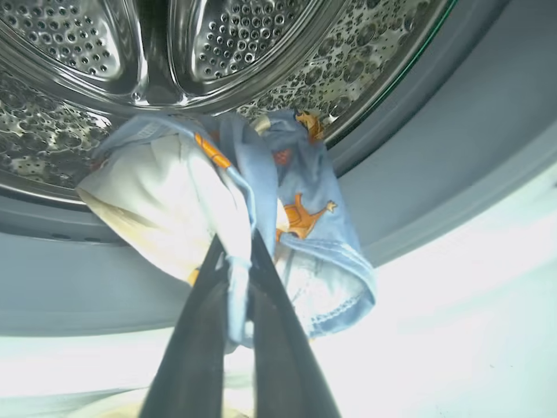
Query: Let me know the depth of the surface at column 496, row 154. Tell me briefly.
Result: 10.7 centimetres or so.
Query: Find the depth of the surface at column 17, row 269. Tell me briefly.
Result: About 15.9 centimetres from the camera.
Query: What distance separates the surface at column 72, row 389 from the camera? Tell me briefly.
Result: It's roughly 21.1 centimetres from the lens.
